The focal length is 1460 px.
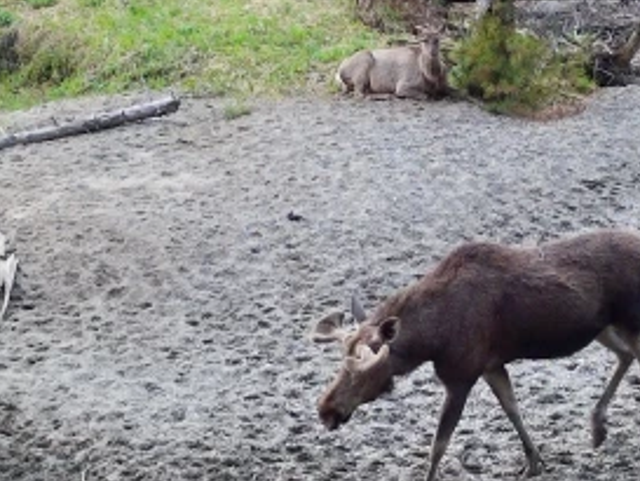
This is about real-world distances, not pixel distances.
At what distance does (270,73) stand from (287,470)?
9.29 m

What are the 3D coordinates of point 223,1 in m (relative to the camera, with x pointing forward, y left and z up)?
(20.47, 1.35, 3.36)

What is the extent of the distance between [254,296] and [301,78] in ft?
21.3

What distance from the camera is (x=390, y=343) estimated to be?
24.8 ft

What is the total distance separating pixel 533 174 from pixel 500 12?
333 centimetres

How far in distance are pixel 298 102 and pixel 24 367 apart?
682 cm

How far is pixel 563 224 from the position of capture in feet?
39.6

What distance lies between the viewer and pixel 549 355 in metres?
7.79

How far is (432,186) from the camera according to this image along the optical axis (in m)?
12.9

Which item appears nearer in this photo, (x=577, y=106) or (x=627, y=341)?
(x=627, y=341)

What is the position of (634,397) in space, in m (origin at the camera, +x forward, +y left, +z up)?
(8.94, -1.92, -0.96)

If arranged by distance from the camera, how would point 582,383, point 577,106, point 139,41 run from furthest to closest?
point 139,41 → point 577,106 → point 582,383

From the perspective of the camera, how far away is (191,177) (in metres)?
13.7

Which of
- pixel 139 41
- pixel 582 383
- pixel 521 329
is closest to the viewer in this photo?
pixel 521 329

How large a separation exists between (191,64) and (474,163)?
5.27 m

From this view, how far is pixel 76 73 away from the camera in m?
18.1

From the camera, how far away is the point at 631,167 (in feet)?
44.0

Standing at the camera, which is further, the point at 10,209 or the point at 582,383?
the point at 10,209

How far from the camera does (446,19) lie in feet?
64.6

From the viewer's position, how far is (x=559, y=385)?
367 inches

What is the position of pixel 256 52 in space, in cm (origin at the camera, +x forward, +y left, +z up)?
(1785, 77, 230)

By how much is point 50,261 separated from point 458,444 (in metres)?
4.45

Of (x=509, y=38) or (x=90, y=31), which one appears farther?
(x=90, y=31)
